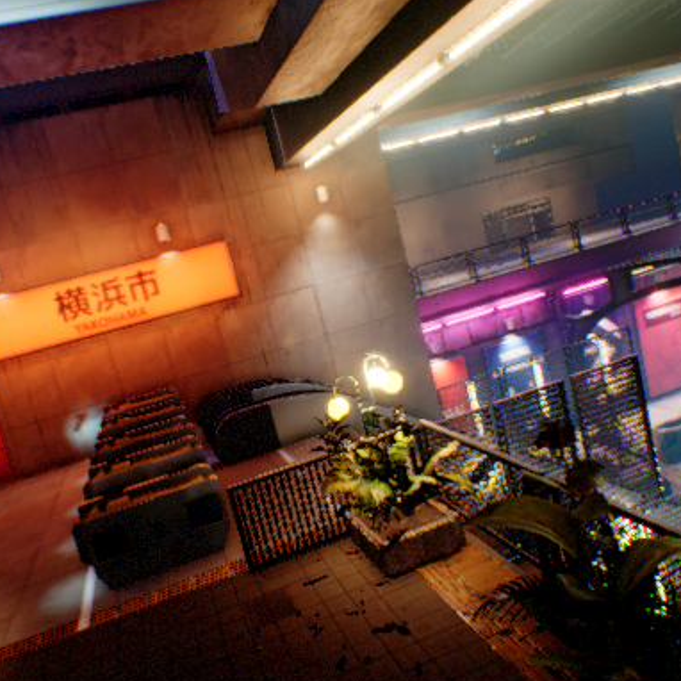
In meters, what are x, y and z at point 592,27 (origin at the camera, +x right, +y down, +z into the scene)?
(9.19, -11.66, 22.61)

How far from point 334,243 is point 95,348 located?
735 cm

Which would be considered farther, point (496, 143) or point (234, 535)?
point (496, 143)

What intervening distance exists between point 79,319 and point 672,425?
64.4ft

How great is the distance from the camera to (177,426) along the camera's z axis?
36.8 feet

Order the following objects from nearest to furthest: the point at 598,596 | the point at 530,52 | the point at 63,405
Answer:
the point at 598,596, the point at 63,405, the point at 530,52

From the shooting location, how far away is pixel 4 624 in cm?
727

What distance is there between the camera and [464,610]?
5949mm

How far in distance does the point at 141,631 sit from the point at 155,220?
10986mm

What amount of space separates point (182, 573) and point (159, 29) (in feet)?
26.3

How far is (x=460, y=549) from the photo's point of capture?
701cm

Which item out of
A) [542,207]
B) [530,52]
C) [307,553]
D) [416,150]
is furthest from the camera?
[542,207]

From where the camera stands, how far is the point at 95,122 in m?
14.1

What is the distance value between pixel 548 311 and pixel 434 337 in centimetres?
520

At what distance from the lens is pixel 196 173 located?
1515cm

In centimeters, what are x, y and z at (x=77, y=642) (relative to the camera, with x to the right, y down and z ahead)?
(-321, 367, 658)

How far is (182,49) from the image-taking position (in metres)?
9.30

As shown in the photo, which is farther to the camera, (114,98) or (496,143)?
(496,143)

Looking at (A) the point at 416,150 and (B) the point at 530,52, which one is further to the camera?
(A) the point at 416,150

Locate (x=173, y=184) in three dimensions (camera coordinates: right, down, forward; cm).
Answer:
(-458, -422, 1494)

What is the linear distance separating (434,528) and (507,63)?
20.6m

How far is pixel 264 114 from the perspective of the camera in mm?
15142

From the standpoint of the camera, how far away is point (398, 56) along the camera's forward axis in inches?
342
